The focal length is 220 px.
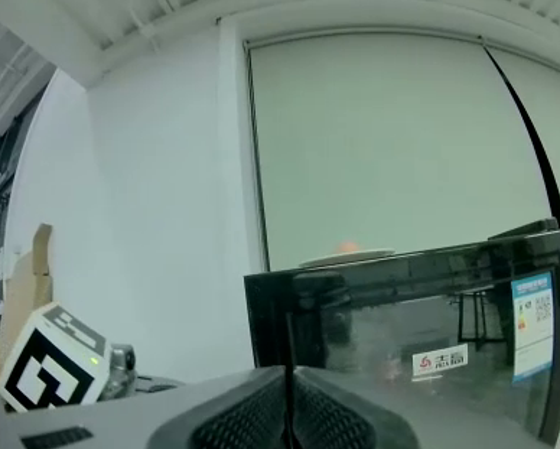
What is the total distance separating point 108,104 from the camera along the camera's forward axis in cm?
115.4

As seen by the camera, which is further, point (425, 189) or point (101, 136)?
point (101, 136)

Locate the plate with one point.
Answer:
[357, 256]

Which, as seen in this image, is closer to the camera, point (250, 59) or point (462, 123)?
point (462, 123)

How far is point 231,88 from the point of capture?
0.956 meters

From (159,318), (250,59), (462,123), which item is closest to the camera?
(159,318)

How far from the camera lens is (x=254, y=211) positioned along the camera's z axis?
90.6cm

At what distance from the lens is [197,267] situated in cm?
80.2

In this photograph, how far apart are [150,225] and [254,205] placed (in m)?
0.465

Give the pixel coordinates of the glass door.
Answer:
[442,318]

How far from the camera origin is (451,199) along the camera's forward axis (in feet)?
2.875

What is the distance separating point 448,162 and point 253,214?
0.974 meters

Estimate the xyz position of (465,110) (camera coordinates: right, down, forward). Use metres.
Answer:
(1.039, -0.688, 0.967)

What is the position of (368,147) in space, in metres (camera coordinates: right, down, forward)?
(0.414, -0.369, 0.980)

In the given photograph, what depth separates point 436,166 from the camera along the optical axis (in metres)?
0.919

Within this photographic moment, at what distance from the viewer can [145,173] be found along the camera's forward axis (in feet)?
3.121

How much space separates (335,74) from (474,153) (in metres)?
0.858

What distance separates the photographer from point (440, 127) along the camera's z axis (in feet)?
3.155

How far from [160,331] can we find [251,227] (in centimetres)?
57.5
